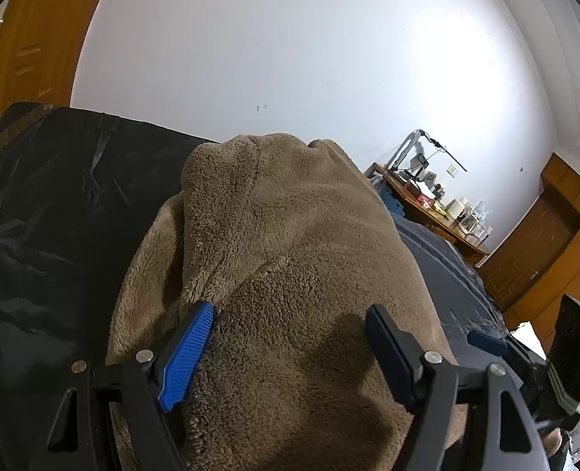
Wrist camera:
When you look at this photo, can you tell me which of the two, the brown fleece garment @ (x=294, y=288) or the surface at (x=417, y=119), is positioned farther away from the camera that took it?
The surface at (x=417, y=119) is further.
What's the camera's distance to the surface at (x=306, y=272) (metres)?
Looks like 0.126 metres.
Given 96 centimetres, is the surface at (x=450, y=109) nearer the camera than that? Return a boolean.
False
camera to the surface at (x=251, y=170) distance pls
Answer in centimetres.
Its depth is about 16.0 centimetres.
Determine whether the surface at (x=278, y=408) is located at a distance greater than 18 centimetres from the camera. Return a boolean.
False
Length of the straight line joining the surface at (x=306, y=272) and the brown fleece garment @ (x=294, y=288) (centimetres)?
It comes to 1.1 centimetres.
